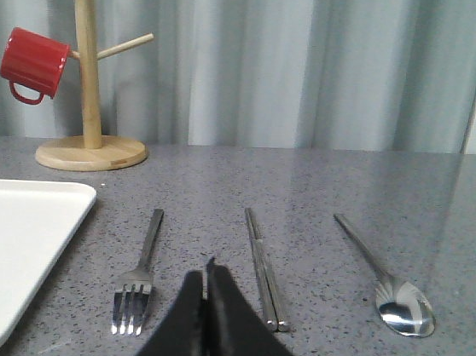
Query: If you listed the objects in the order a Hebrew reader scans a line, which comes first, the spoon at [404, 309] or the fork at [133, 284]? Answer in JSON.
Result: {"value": "the spoon"}
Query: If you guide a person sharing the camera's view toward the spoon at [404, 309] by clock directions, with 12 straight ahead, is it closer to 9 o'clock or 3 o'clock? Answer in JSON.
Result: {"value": "3 o'clock"}
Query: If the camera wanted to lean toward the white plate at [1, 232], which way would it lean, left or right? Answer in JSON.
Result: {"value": "left"}
